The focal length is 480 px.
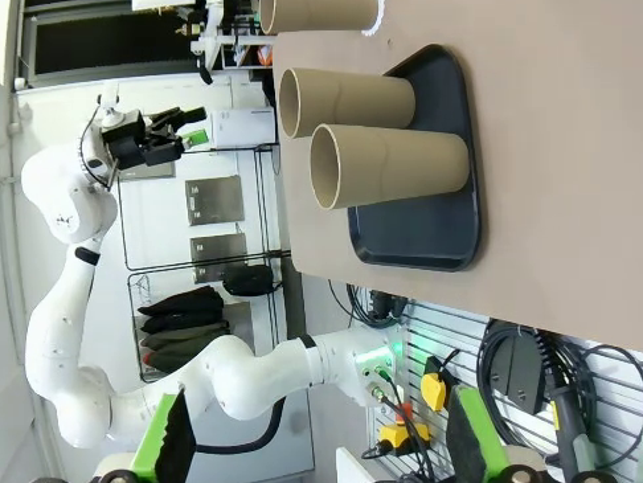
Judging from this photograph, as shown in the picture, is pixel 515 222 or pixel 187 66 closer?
pixel 515 222

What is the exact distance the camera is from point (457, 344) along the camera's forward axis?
2.614ft

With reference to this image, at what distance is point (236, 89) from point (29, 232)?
2.279m

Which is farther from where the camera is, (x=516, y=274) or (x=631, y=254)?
(x=516, y=274)

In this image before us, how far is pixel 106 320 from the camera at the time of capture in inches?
152.23

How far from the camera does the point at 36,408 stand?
345.7cm

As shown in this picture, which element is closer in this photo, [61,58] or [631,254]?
[631,254]

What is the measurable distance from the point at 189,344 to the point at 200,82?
2362 millimetres

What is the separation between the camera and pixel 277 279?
13.524 ft

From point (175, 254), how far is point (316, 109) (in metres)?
3.765

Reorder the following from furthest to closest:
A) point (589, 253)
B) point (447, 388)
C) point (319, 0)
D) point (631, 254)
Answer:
point (447, 388) > point (319, 0) > point (589, 253) > point (631, 254)

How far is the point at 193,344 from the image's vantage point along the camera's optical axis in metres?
3.764

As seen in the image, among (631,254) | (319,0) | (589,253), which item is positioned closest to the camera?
(631,254)

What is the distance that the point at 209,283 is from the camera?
416.1 cm

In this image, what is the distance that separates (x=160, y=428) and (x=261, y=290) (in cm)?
390.1

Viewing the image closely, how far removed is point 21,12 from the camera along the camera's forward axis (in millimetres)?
3682

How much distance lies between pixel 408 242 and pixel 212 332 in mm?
3421

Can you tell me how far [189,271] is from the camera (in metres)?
4.109

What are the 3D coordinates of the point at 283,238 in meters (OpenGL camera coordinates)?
(-0.343, 0.025, -4.374)

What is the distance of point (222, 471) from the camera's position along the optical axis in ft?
13.157

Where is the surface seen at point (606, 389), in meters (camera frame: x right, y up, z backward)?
(0.348, -0.173, -0.492)

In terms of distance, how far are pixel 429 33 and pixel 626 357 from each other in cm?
44.4

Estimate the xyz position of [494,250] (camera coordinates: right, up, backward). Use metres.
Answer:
(0.180, -0.008, -0.479)
